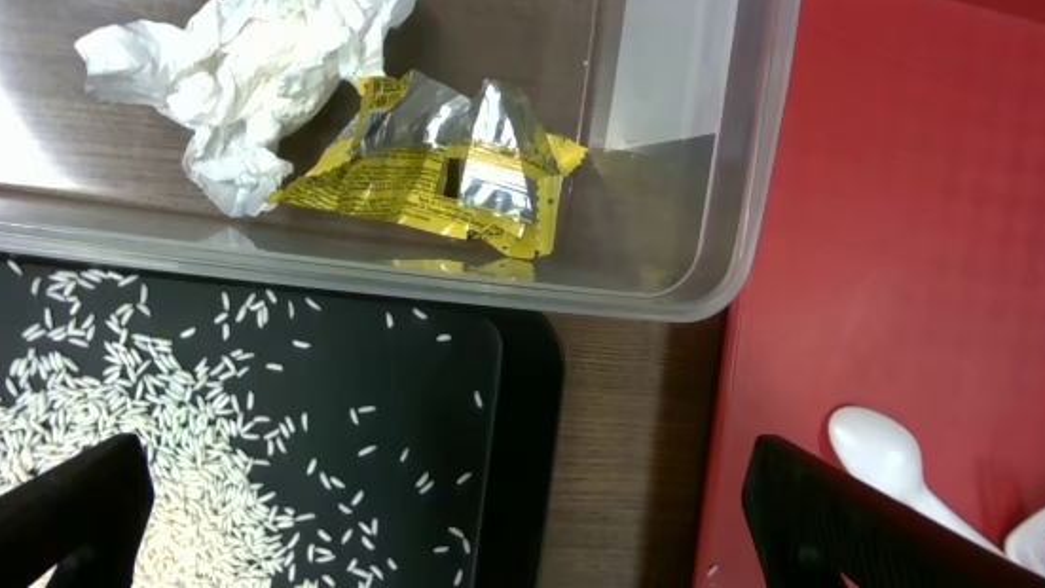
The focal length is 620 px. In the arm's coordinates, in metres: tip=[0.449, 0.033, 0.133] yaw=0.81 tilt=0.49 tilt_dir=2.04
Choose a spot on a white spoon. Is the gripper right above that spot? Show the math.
White spoon: at (875, 444)
Spot straight below the gripper: (384, 340)
Gap right in the picture ≈ 0.218 m
Gap up in the picture ≈ -0.051 m
Picture right, in the arm's axes = (cos(yaw), sin(yaw)) = (cos(0.81), sin(0.81)) = (0.689, 0.724)
Picture up, in the arm's axes = (-sin(yaw), cos(yaw)) = (-0.724, 0.689)
Move = gap right × picture right + gap up × picture up = 0.218 × (0.689, 0.724) + (-0.051) × (-0.724, 0.689) = (0.187, 0.123) m
Goal = tip + move = (0.449, 0.033) + (0.187, 0.123) = (0.636, 0.156) m
Length of the move = √(0.187² + 0.123²) = 0.224 m
Lined up (within 0.02 m)? 0.224 ≥ 0.02, so no
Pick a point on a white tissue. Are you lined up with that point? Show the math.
White tissue: at (238, 74)
Spot straight below the gripper: (384, 340)
Gap right in the picture ≈ -0.049 m
Gap up in the picture ≈ 0.088 m
Picture right, in the arm's axes = (cos(yaw), sin(yaw)) = (cos(0.81), sin(0.81)) = (0.689, 0.724)
Picture up, in the arm's axes = (-sin(yaw), cos(yaw)) = (-0.724, 0.689)
Move = gap right × picture right + gap up × picture up = -0.049 × (0.689, 0.724) + 0.088 × (-0.724, 0.689) = (-0.097, 0.025) m
Goal = tip + move = (0.449, 0.033) + (-0.097, 0.025) = (0.352, 0.058) m
Length of the move = √((-0.097)² + 0.025²) = 0.100 m
Lined up (within 0.02 m)? 0.100 ≥ 0.02, so no
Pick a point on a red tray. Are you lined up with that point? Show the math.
Red tray: at (896, 312)
Spot straight below the gripper: (384, 340)
Gap right in the picture ≈ 0.234 m
Gap up in the picture ≈ 0.008 m
Picture right, in the arm's axes = (cos(yaw), sin(yaw)) = (cos(0.81), sin(0.81)) = (0.689, 0.724)
Picture up, in the arm's axes = (-sin(yaw), cos(yaw)) = (-0.724, 0.689)
Move = gap right × picture right + gap up × picture up = 0.234 × (0.689, 0.724) + 0.008 × (-0.724, 0.689) = (0.155, 0.175) m
Goal = tip + move = (0.449, 0.033) + (0.155, 0.175) = (0.604, 0.208) m
Length of the move = √(0.155² + 0.175²) = 0.234 m
Lined up (within 0.02 m)? 0.234 ≥ 0.02, so no
